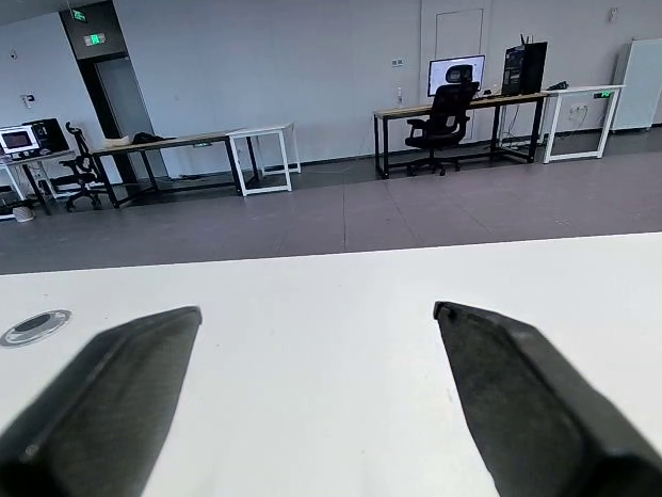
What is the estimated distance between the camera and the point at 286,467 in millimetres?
177

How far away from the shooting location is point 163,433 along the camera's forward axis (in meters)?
0.072

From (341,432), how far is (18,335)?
1.209ft

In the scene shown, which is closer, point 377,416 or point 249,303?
point 377,416

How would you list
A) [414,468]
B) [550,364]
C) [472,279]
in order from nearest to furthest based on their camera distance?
1. [550,364]
2. [414,468]
3. [472,279]

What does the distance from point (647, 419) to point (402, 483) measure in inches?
5.89

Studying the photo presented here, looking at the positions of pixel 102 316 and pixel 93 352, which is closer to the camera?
pixel 93 352

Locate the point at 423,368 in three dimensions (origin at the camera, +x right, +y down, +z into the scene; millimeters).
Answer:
(68, 88, 231)

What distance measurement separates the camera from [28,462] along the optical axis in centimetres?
4.1

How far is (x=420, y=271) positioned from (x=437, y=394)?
166 millimetres

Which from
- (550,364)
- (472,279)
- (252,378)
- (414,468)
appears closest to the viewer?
(550,364)

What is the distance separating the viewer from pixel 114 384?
0.194ft

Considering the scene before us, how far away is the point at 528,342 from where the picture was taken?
64mm

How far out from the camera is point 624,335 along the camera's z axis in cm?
23.7

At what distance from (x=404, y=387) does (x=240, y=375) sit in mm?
125

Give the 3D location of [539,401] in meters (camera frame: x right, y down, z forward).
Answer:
(0.037, 0.027, 0.056)

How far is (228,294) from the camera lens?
359 millimetres

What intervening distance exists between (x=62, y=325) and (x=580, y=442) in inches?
17.34

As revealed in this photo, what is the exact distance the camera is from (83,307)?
0.370m

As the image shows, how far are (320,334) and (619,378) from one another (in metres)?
0.213

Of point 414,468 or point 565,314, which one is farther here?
point 565,314

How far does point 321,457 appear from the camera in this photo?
0.180 m

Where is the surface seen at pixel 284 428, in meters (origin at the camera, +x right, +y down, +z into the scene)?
(-0.030, 0.116, 0.200)
